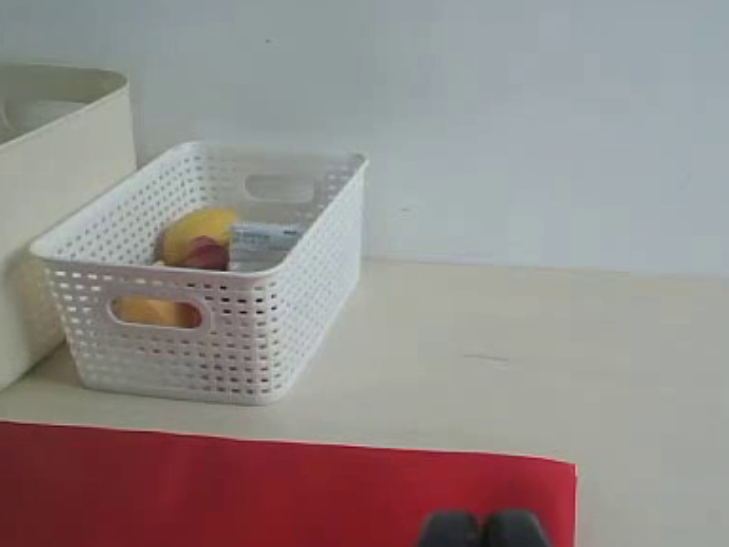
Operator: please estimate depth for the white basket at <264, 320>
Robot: About 0.517 m.
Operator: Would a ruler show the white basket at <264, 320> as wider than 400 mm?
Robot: Nope.
